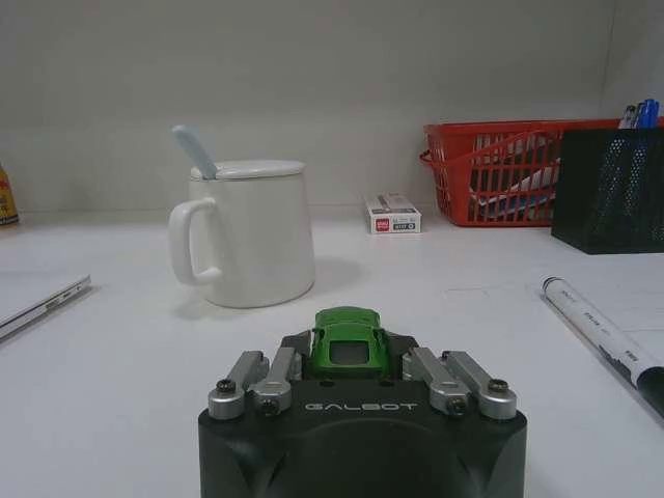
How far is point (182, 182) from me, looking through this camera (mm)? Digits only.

625

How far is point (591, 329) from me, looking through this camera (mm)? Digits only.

217

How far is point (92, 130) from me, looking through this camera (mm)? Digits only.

604

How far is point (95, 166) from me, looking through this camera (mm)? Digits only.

621

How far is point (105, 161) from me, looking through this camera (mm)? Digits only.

618

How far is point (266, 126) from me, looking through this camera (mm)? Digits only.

583

